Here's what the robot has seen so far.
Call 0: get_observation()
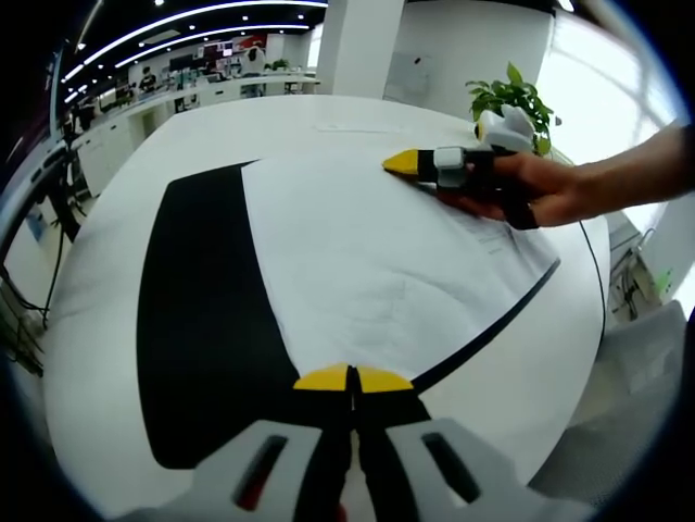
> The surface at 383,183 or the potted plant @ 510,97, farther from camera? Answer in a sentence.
The potted plant @ 510,97 lies farther out.
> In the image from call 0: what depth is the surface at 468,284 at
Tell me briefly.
About 0.170 meters.
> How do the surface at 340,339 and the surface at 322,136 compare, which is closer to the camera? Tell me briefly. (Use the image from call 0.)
Closer: the surface at 340,339
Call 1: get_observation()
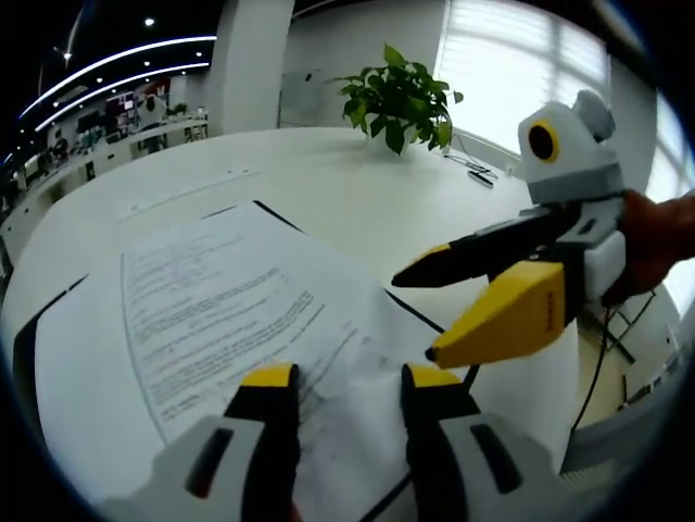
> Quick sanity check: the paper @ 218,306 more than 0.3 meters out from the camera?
nope
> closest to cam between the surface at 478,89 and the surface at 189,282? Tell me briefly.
The surface at 189,282, by the look of it.
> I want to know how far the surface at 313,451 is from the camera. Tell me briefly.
0.083 meters.
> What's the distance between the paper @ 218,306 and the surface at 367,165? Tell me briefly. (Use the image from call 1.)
About 0.476 meters.
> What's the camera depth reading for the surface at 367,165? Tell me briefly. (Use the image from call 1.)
0.518 meters from the camera.
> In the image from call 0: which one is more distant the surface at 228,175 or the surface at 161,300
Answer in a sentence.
The surface at 228,175 is farther.
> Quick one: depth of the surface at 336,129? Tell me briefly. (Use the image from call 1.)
1.071 meters, roughly.
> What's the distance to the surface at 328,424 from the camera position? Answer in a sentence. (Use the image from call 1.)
Its depth is about 0.096 meters.
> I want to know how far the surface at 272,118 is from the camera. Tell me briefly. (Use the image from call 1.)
2.399 meters or so.
